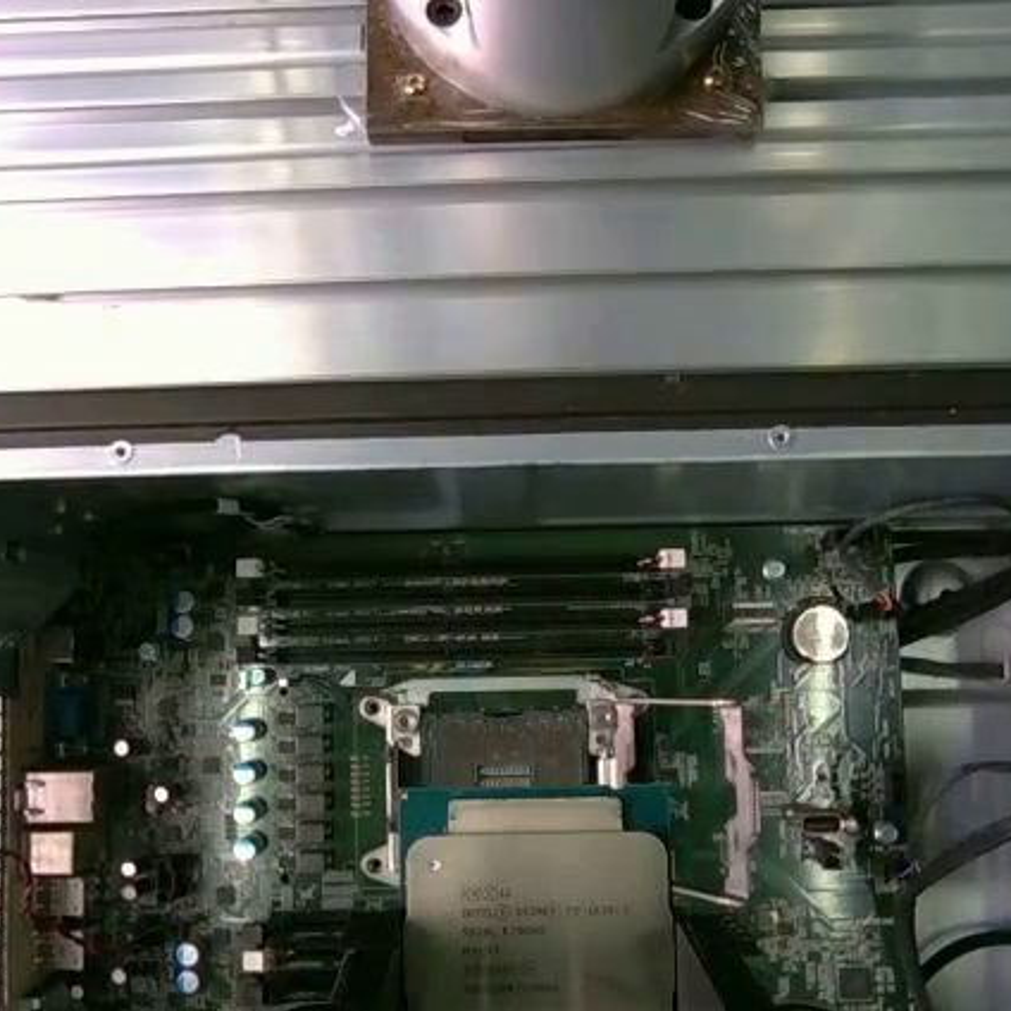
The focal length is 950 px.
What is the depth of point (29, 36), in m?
0.386
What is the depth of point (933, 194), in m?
0.368
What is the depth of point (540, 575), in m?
0.342
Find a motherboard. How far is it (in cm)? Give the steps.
Position in the image: (318, 737)
Opposite edges: (26, 825), (899, 836)
Apparent size = sqrt((899 - 26)**2 + (836 - 825)**2) = 873 px
Real size ~ 30.0 cm
Distance from the camera = focal length * real size / apparent size = 950 * 30.0 / 873 = 32.6 cm
